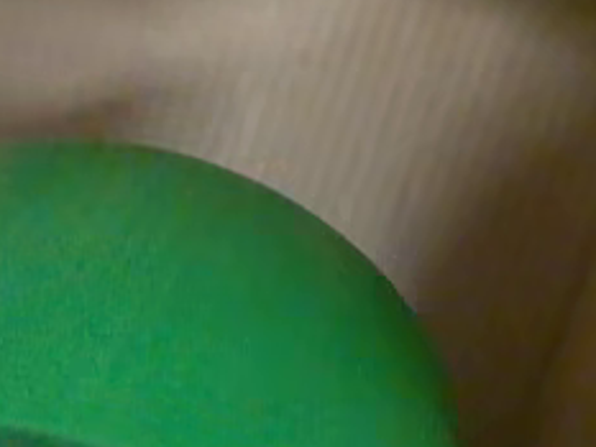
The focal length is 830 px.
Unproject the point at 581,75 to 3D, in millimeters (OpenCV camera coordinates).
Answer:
(56, -29, 156)

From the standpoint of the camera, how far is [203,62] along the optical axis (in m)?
0.167

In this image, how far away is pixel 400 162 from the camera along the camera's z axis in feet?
0.537

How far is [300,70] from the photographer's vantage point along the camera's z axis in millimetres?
165

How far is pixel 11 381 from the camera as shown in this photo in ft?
0.206

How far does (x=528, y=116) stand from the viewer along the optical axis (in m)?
0.159

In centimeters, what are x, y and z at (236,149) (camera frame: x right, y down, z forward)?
(-1.1, -1.5, 16.8)

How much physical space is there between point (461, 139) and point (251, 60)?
44mm

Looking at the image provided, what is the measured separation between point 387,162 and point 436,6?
32 mm

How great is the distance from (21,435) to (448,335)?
117 mm

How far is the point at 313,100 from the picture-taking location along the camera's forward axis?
0.165 metres

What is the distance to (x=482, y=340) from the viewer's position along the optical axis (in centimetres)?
16.5

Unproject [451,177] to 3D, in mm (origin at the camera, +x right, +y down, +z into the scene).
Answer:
(31, -9, 162)

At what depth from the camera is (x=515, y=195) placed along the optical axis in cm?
16.0

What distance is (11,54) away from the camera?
173mm
